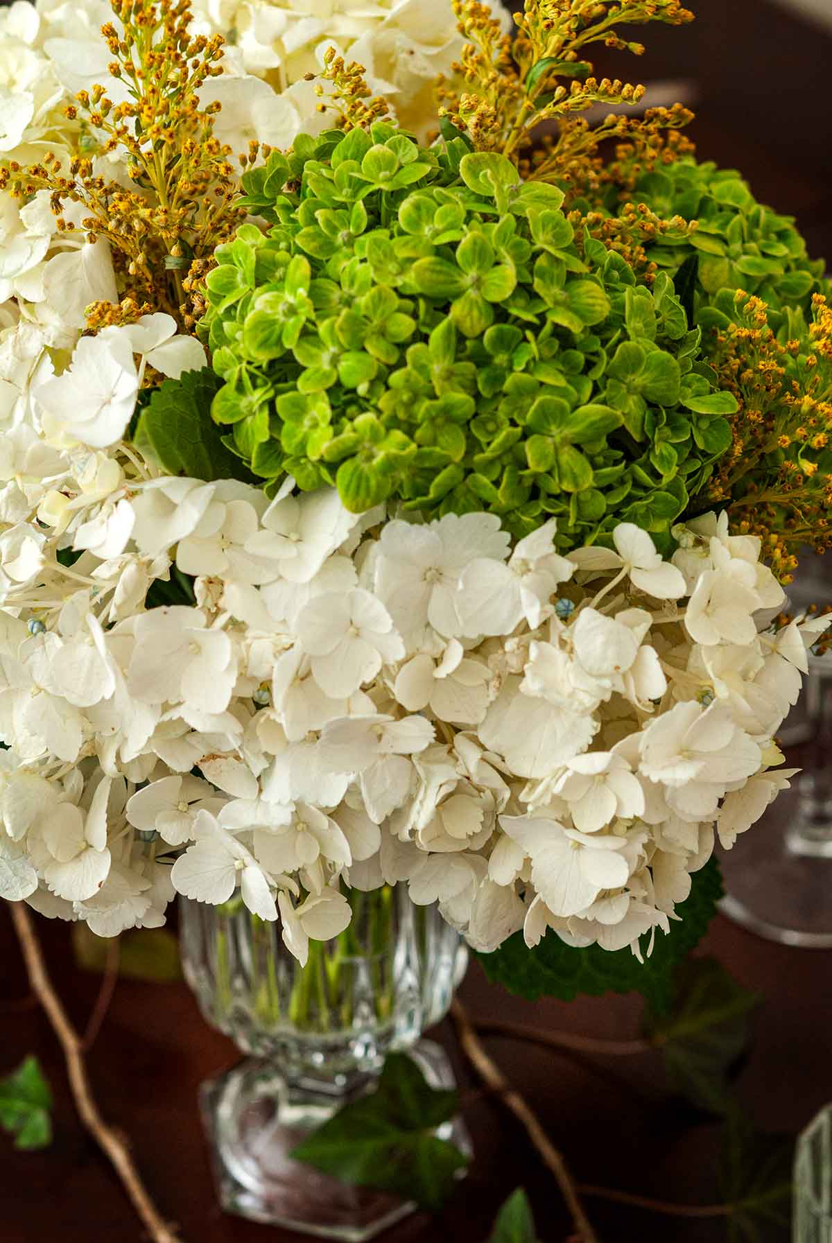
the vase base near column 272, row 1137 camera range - 0.729 metres
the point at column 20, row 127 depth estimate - 0.542 metres
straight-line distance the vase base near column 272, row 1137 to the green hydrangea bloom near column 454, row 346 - 0.347 metres
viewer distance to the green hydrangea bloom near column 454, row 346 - 0.492 metres
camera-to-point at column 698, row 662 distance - 0.506 metres
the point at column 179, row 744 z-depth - 0.517 metres
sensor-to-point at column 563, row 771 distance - 0.496 metres
